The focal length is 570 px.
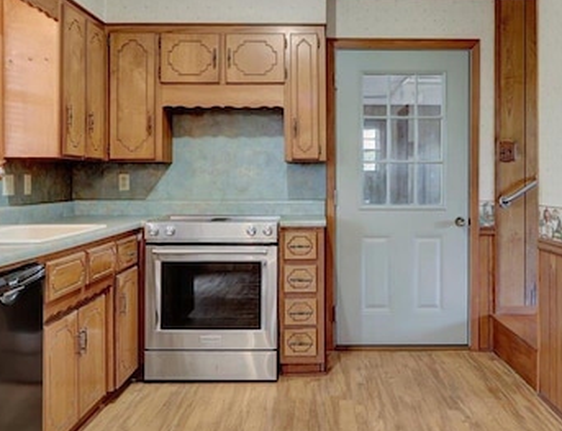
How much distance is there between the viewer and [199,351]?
11.2 ft

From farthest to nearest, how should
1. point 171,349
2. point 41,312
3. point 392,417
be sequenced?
point 171,349
point 392,417
point 41,312

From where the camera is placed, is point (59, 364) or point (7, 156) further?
point (7, 156)

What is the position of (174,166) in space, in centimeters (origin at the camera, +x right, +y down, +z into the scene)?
(-70, -34, 394)

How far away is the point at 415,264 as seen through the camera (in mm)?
3832

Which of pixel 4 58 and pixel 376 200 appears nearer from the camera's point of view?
pixel 4 58

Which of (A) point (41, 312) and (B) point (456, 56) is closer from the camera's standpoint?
(A) point (41, 312)

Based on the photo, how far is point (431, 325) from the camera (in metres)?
3.85

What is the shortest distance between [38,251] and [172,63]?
1747 millimetres

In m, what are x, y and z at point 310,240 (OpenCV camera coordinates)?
(0.18, 0.14, 3.39)

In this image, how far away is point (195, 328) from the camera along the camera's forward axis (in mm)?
3405

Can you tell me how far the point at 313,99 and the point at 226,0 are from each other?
825 millimetres

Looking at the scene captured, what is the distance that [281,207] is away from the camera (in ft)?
12.8

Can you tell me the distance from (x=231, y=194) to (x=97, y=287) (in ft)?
4.19

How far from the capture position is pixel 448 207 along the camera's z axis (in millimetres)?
3772

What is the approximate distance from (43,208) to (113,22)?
4.03ft

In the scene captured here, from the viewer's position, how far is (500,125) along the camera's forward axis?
365 cm

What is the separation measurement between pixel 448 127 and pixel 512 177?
55 cm

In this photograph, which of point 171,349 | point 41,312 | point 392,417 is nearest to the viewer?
point 41,312

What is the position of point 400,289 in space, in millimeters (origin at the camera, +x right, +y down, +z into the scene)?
(820, 495, 3858)

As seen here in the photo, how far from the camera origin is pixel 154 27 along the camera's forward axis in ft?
11.9

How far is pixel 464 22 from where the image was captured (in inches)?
144

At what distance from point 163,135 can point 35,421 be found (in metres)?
1.91
